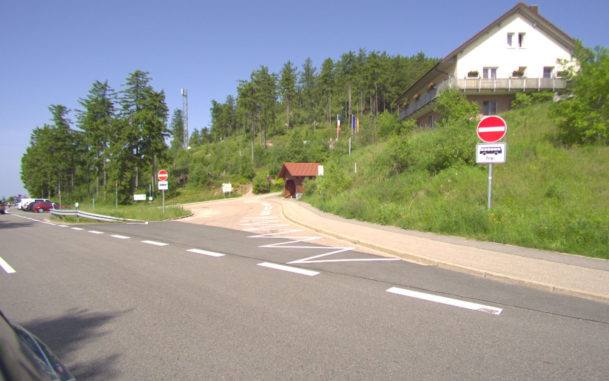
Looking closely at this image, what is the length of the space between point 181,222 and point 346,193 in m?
10.0

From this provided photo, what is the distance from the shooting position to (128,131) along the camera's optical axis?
4888 centimetres

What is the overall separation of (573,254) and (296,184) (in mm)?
31854

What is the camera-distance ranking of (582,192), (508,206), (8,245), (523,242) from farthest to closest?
(8,245), (582,192), (508,206), (523,242)

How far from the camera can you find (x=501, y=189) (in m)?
12.2

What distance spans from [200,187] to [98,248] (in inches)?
1842

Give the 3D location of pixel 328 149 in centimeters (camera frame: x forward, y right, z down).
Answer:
(6544, 481, -792)

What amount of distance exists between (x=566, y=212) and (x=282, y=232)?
8643 mm

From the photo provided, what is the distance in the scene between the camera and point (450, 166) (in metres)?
15.2

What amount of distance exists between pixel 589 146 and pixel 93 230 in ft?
71.2

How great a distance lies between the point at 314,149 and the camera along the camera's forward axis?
64.2 m

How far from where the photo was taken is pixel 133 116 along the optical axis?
61.3 m

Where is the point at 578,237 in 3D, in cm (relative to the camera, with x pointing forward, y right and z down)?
(693, 574, 95)

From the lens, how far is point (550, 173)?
1153 cm

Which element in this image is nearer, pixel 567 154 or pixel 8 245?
pixel 8 245

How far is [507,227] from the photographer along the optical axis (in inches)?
343

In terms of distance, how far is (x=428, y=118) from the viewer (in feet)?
108

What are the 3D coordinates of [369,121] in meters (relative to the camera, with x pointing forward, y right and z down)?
(48.95, 9.61, -10.00)

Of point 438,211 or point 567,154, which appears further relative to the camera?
point 567,154

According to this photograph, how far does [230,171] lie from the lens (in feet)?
201

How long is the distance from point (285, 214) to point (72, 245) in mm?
11493

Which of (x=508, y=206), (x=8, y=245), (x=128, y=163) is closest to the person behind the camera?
(x=508, y=206)

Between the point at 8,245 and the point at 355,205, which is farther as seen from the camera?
the point at 355,205
